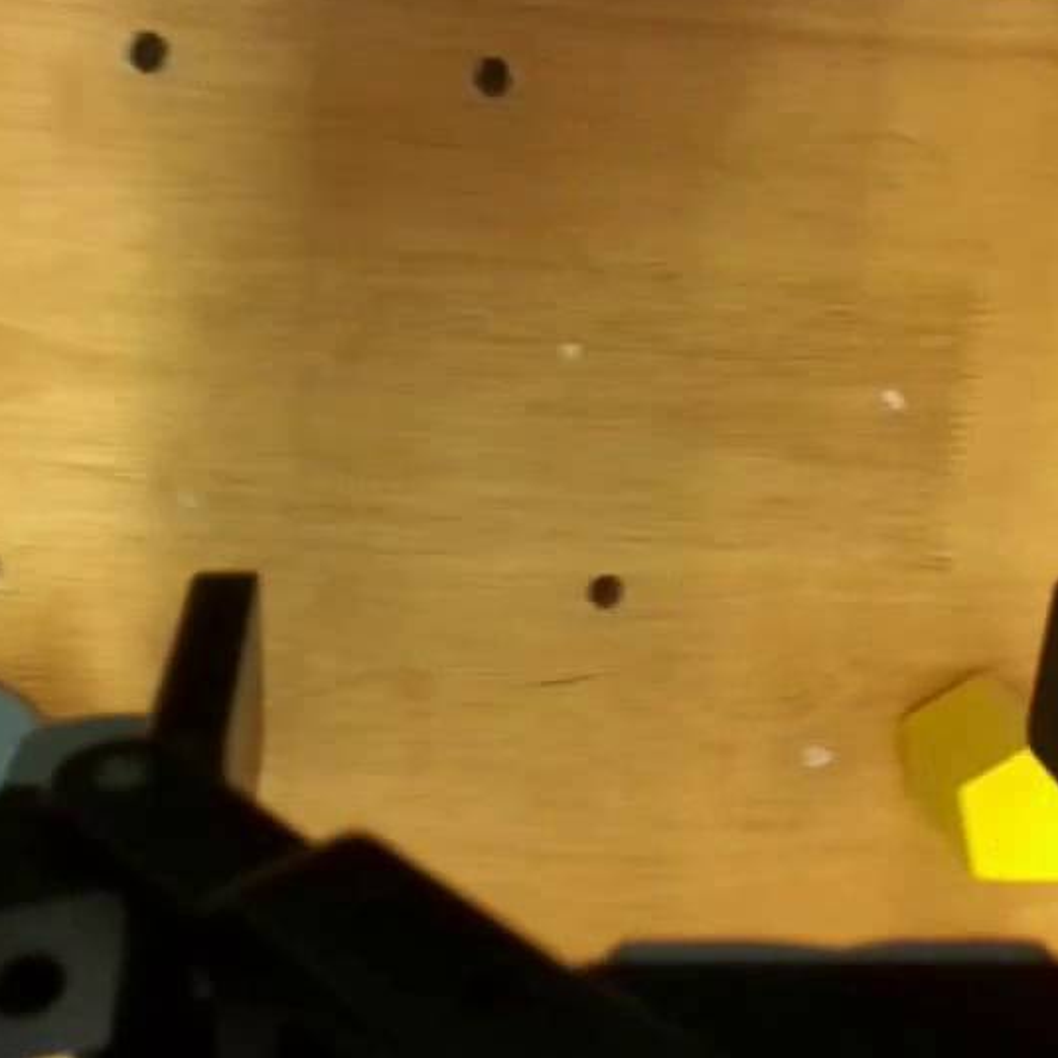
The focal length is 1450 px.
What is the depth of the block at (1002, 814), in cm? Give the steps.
Real size ≈ 5.3 cm
Opposite edges: (939, 696), (1039, 882)
Size in pixels = √((1039 - 939)² + (882 - 696)²) = 211 px
Depth = focal length × real size / size in pixels = 1450 × 5.3 / 211 = 36.4 cm
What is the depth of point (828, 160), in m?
0.36
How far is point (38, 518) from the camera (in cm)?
37.9
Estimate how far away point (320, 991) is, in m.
0.08
